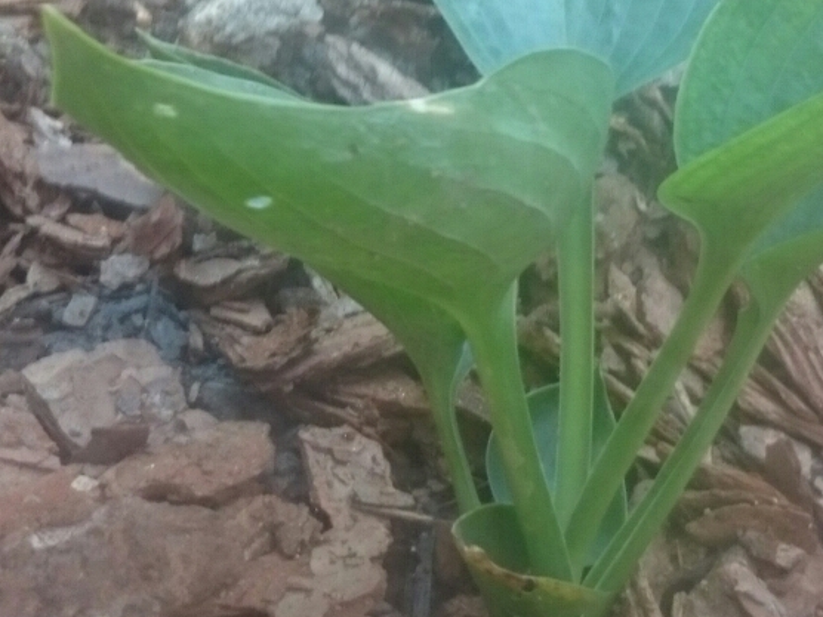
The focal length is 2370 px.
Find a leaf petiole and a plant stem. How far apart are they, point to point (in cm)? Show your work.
Leaf petiole: pixel (652, 395), depth ≈ 49.3 cm
Plant stem: pixel (684, 454), depth ≈ 50.6 cm
Difference in the image plane ≈ 1.5 cm
Depth difference = 50.6 - 49.3 = 1.3 cm
Total distance = √(difference in the image plane² + depth difference²) = √(1.5² + 1.3²) = 2.0 cm
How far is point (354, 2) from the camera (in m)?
0.648
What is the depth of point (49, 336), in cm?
57.1
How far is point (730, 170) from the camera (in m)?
0.420
